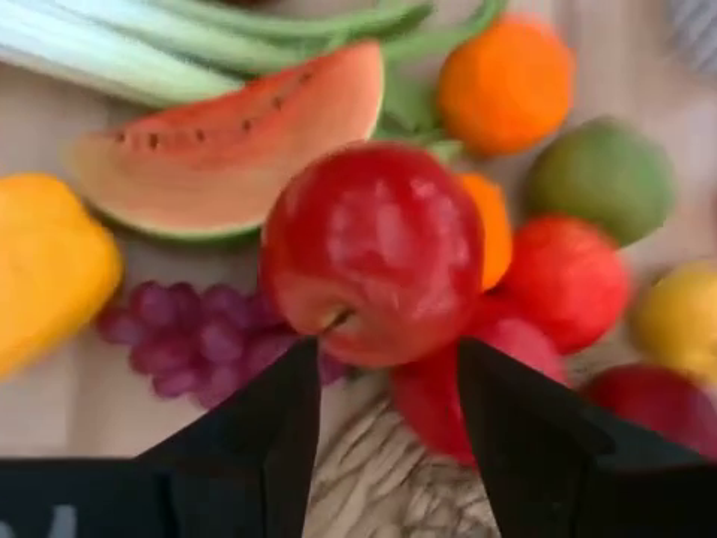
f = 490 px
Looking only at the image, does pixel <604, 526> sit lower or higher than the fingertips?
lower
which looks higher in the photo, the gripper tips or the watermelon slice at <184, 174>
the watermelon slice at <184, 174>
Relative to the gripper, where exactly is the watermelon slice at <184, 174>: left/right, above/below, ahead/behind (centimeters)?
7.9 left, then 2.3 up, then 10.6 forward
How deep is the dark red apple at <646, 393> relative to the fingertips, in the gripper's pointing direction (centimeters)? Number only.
12.2
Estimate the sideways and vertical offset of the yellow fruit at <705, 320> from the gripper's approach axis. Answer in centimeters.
20.5 right, then 7.5 down
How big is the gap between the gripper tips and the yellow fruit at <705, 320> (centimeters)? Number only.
27.5
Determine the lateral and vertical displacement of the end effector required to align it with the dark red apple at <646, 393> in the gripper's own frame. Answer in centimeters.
14.7 right, then 9.5 down
